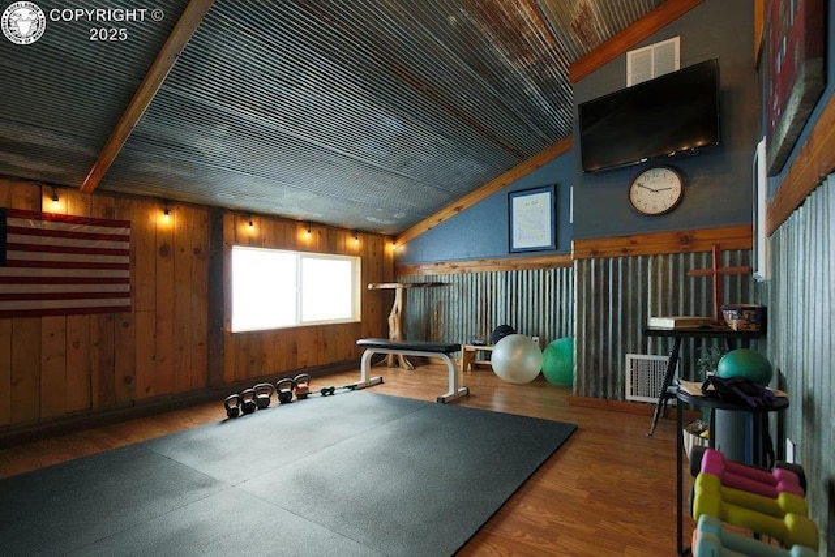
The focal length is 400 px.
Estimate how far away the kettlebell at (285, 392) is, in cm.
442.2
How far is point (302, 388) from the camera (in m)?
4.688
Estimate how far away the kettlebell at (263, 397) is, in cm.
422.7
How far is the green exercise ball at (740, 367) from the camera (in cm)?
197.5
